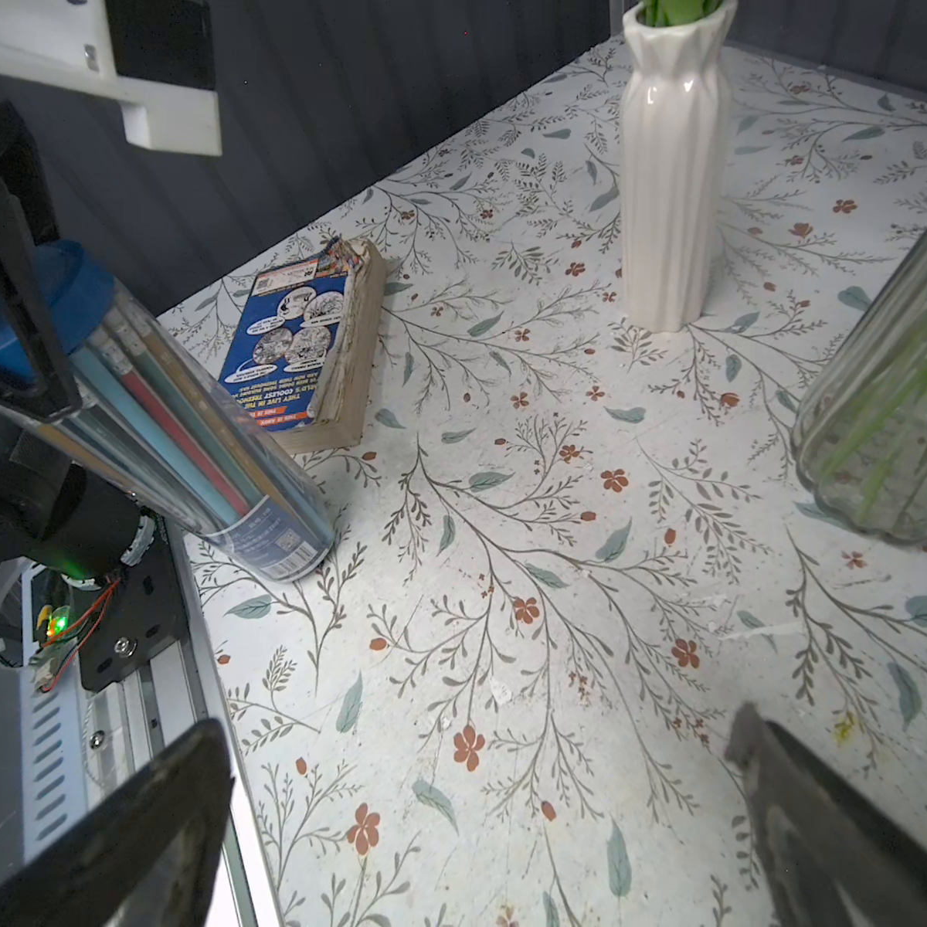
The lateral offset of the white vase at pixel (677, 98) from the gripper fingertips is 9.2 centimeters right.
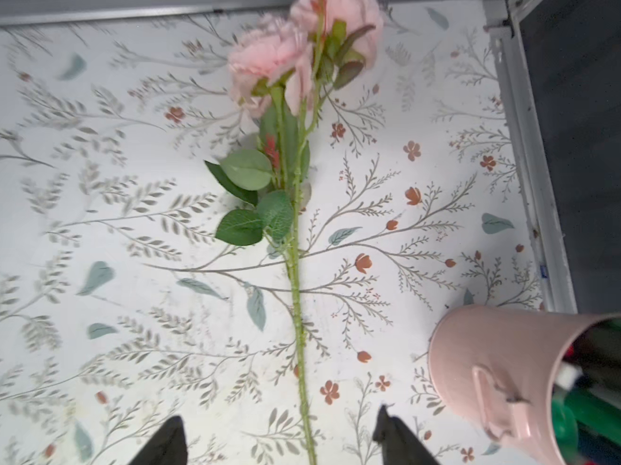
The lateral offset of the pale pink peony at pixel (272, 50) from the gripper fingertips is 1.3 centimeters left.
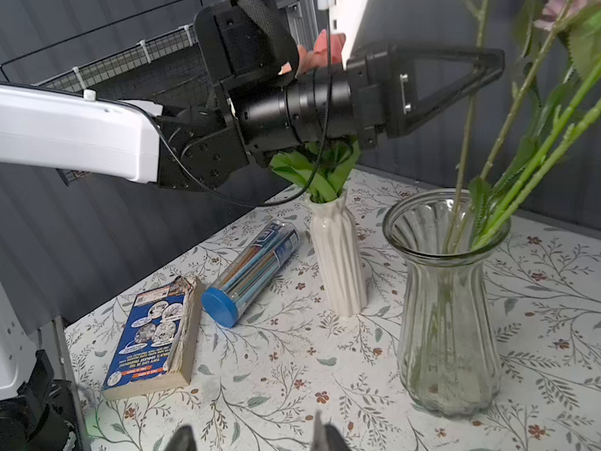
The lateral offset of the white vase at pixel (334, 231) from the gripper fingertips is 9.0 centimeters right.
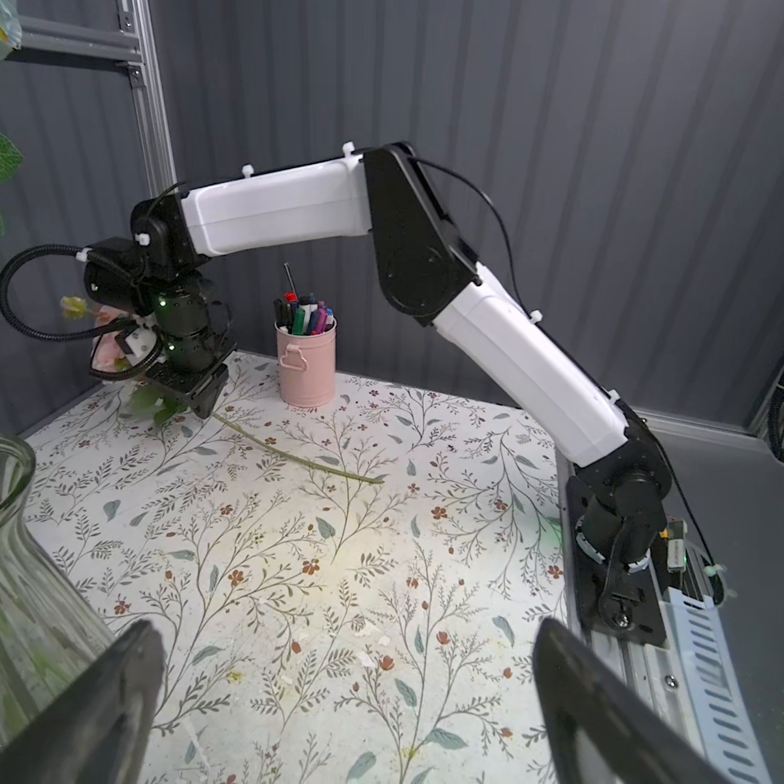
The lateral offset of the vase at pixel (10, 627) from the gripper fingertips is 19.5 centimeters left.
